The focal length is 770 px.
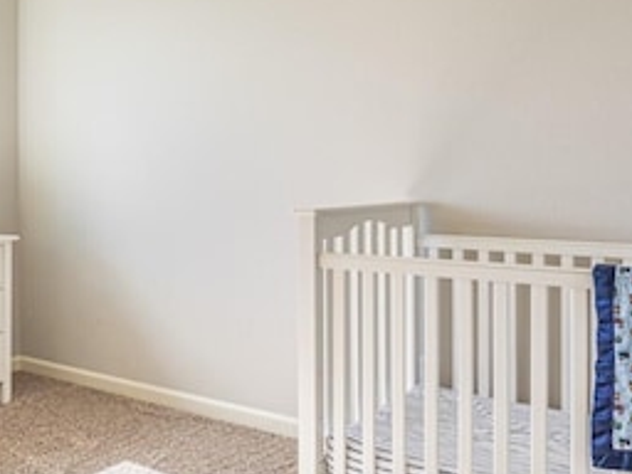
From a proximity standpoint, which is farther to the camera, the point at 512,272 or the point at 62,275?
the point at 62,275

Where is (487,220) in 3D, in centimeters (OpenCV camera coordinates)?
(56, -6, 270)

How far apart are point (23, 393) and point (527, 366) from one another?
87.5 inches

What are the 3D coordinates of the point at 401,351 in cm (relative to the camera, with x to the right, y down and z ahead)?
(20, 29, 205)

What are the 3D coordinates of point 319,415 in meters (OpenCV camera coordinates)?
(0.00, 0.49, 2.19)

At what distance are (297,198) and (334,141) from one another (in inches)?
11.0

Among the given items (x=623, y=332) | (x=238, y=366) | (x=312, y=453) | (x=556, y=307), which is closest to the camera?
(x=623, y=332)

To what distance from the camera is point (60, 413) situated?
325cm

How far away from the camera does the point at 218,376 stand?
10.8ft

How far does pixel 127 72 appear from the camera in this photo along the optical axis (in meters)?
3.42

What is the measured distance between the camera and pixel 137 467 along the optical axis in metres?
2.71

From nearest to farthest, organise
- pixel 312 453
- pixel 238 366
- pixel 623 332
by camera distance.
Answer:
pixel 623 332
pixel 312 453
pixel 238 366

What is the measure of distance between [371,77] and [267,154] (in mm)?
532

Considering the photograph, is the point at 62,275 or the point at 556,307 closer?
the point at 556,307

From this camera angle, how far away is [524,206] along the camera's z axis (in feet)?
8.65

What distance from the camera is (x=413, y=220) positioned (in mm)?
2723

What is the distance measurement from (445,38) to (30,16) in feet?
7.25

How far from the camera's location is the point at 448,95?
8.91ft

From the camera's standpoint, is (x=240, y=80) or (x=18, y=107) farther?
(x=18, y=107)

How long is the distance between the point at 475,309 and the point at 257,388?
98 centimetres

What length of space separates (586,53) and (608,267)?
1.00m

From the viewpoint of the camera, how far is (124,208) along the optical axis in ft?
11.5

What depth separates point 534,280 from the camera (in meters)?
1.88
